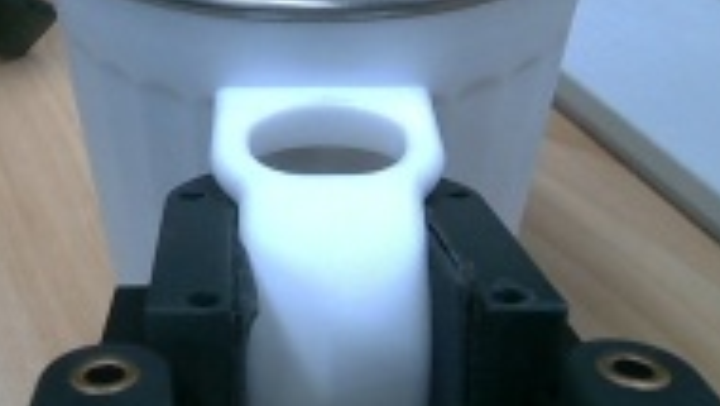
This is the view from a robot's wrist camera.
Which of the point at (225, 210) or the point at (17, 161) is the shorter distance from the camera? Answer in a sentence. Measured from the camera, the closer of the point at (225, 210) and the point at (17, 161) is the point at (225, 210).
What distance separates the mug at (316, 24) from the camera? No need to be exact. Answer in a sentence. The estimated depth of the mug at (316, 24) from the camera is 9 cm.
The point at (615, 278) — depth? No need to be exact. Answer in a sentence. The point at (615, 278) appears at a camera distance of 22 cm.
